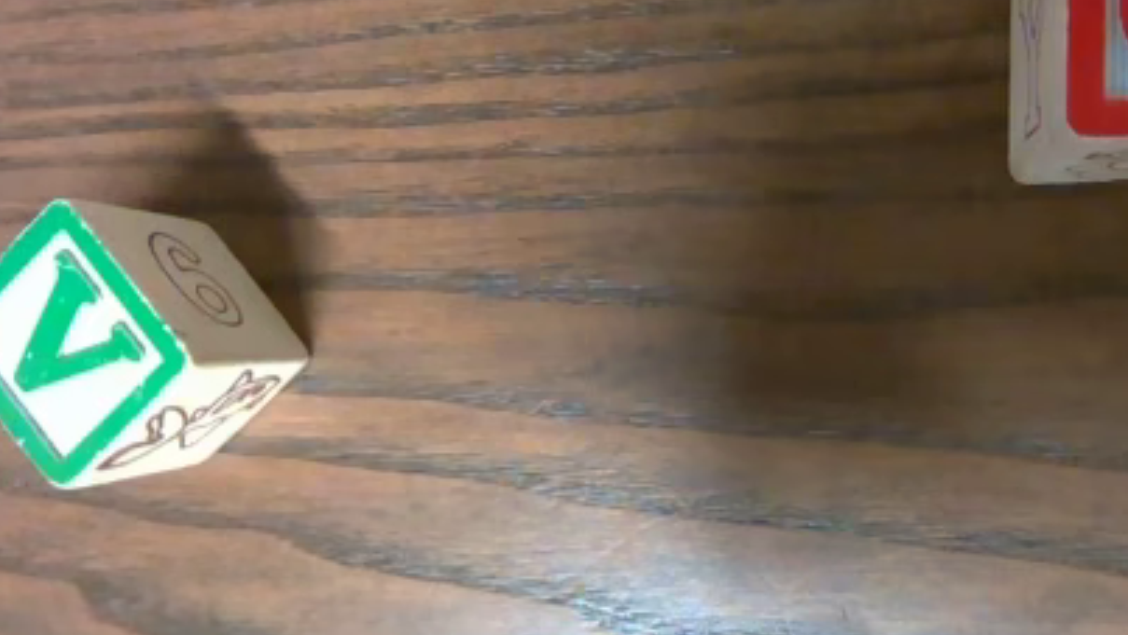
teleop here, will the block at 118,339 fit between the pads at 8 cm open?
yes
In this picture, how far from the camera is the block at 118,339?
~12.2 cm
